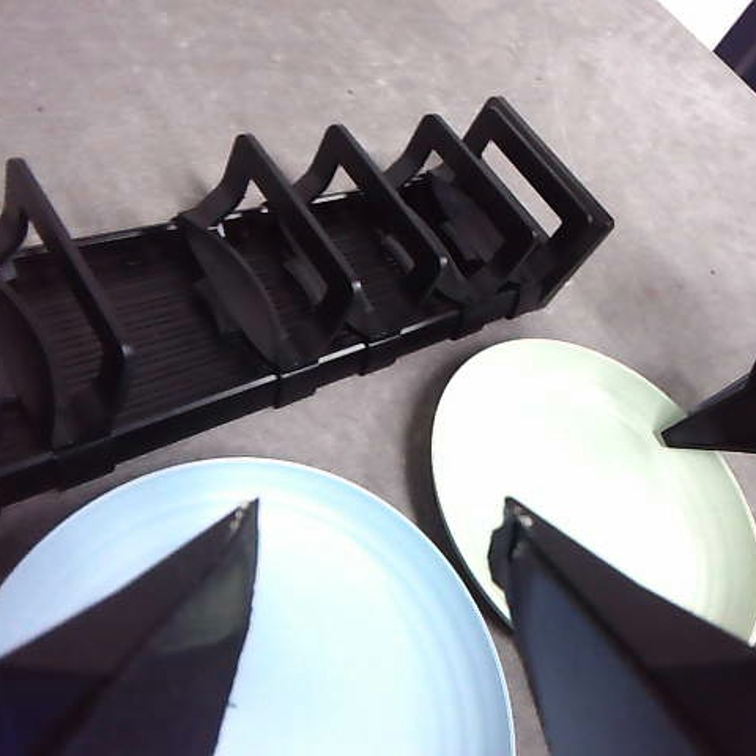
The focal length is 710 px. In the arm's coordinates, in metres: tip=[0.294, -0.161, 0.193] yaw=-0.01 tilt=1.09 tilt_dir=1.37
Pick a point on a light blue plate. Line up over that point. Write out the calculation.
Light blue plate: pixel (370, 657)
Spot straight below the gripper: (214, 752)
Gap right in the picture ≈ 0.060 m
Gap up in the picture ≈ 0.039 m
Picture right, in the arm's axes = (cos(yaw), sin(yaw)) = (cos(-0.01), sin(-0.01)) = (1.000, -0.010)
Picture up, in the arm's axes = (-sin(yaw), cos(yaw)) = (0.010, 1.000)
Move = gap right × picture right + gap up × picture up = 0.060 × (1.000, -0.010) + 0.039 × (0.010, 1.000) = (0.060, 0.038) m
New position = tip + move = (0.294, -0.161) + (0.060, 0.038) = (0.354, -0.123) m
Length of the move = √(0.060² + 0.038²) = 0.071 m
Lined up before moving (within 0.02 m)? 0.071 ≥ 0.02, so no
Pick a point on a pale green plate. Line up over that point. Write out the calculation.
Pale green plate: pixel (545, 424)
Spot straight below the gripper: (214, 752)
Gap right in the picture ≈ 0.165 m
Gap up in the picture ≈ 0.184 m
Picture right, in the arm's axes = (cos(yaw), sin(yaw)) = (cos(-0.01), sin(-0.01)) = (1.000, -0.010)
Picture up, in the arm's axes = (-sin(yaw), cos(yaw)) = (0.010, 1.000)
Move = gap right × picture right + gap up × picture up = 0.165 × (1.000, -0.010) + 0.184 × (0.010, 1.000) = (0.167, 0.182) m
New position = tip + move = (0.294, -0.161) + (0.167, 0.182) = (0.461, 0.021) m
Length of the move = √(0.167² + 0.182²) = 0.247 m
Lined up before moving (within 0.02 m)? 0.247 ≥ 0.02, so no
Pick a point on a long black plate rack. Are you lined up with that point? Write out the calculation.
Long black plate rack: pixel (27, 369)
Spot straight below the gripper: (214, 752)
Gap right in the picture ≈ -0.101 m
Gap up in the picture ≈ 0.130 m
Picture right, in the arm's axes = (cos(yaw), sin(yaw)) = (cos(-0.01), sin(-0.01)) = (1.000, -0.010)
Picture up, in the arm's axes = (-sin(yaw), cos(yaw)) = (0.010, 1.000)
Move = gap right × picture right + gap up × picture up = -0.101 × (1.000, -0.010) + 0.130 × (0.010, 1.000) = (-0.100, 0.131) m
New position = tip + move = (0.294, -0.161) + (-0.100, 0.131) = (0.194, -0.030) m
Length of the move = √((-0.100)² + 0.131²) = 0.165 m
Lined up (within 0.02 m)? 0.165 ≥ 0.02, so no
